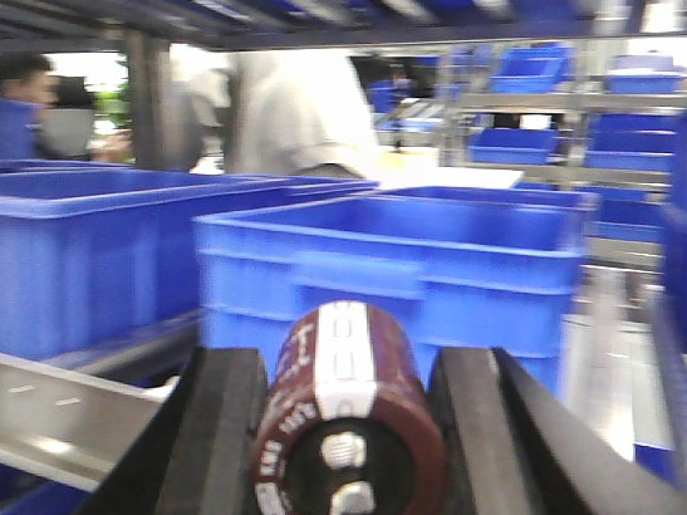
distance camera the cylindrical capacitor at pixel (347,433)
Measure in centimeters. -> 10.1 centimeters.
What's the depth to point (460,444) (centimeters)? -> 9.5 centimeters.
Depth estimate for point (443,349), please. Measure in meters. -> 0.122 meters.
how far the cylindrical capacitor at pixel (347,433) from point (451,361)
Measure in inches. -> 1.0 inches.
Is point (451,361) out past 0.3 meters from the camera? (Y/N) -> N.
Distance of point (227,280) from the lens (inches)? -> 20.7 inches.
